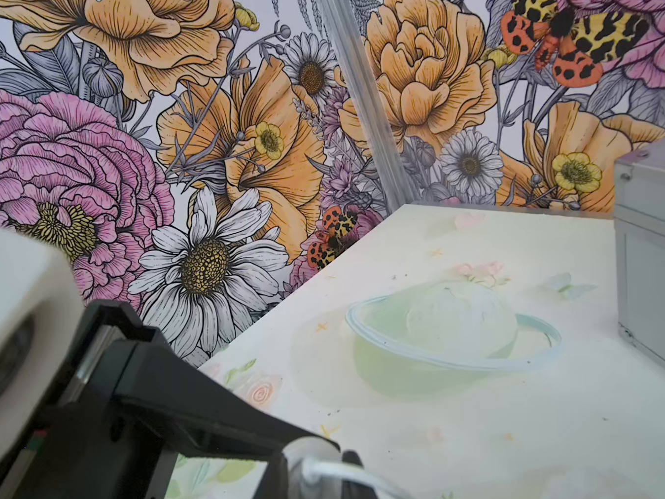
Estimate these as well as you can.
how far away is the point at (116,220) from the camera in this shot
In inches, please.
The depth is 20.2 inches.
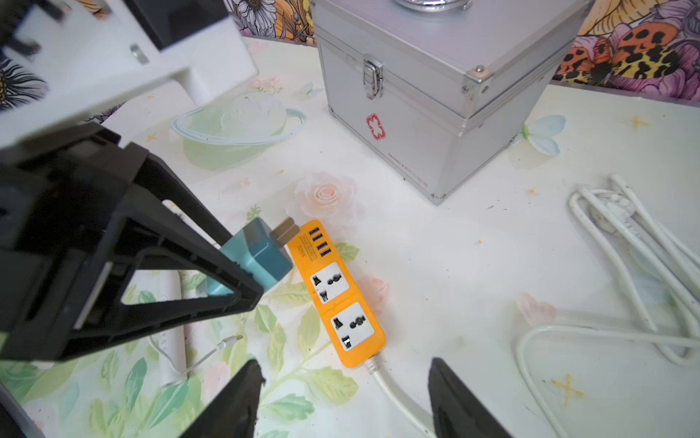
how far away is the point at (118,94) from the camera in this shot
In inches, please.
The depth is 3.5 inches.
